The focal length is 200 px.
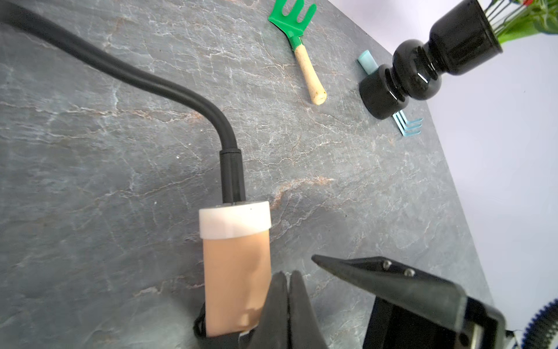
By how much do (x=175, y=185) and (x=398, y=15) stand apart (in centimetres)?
65.9

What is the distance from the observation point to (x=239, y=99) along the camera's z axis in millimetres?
225

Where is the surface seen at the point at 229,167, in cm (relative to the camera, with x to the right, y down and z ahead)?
(-2.9, -0.2, 10.8)

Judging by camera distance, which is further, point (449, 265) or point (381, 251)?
point (449, 265)

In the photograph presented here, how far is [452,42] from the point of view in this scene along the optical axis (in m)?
0.285

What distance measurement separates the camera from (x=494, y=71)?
56.2 cm

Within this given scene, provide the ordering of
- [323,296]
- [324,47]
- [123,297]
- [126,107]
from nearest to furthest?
[123,297] → [126,107] → [323,296] → [324,47]

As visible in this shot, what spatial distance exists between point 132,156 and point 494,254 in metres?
0.762

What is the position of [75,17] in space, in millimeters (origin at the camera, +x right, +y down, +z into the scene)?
(-167, -117, 158)

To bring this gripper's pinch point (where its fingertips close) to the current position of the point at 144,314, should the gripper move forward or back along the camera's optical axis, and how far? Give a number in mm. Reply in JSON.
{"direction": "forward", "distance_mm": 35}

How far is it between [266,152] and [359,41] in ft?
1.390

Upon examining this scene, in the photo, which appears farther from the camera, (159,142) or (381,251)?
(381,251)

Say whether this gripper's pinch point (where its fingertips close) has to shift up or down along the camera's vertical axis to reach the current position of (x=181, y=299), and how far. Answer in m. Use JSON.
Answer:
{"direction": "down", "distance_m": 0.037}

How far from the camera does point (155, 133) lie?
166 millimetres

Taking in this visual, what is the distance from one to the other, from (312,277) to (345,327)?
2.60 inches

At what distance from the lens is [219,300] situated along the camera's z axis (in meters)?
0.097

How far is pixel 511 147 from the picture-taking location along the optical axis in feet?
1.661

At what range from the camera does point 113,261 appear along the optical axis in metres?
0.129

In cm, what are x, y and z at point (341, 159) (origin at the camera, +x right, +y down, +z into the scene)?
(9.0, -1.8, 29.6)

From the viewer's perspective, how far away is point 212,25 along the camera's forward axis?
23.5cm

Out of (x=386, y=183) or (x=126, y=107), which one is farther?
(x=386, y=183)

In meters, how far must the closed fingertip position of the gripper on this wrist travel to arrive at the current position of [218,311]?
0.034

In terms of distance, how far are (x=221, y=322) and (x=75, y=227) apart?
0.112 metres

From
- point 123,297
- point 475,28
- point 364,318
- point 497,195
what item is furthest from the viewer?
point 497,195

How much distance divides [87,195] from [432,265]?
48.5 cm

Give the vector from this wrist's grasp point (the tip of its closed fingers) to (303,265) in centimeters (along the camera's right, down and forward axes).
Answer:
(2.4, 4.2, 11.2)

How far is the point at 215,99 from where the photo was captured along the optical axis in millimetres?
207
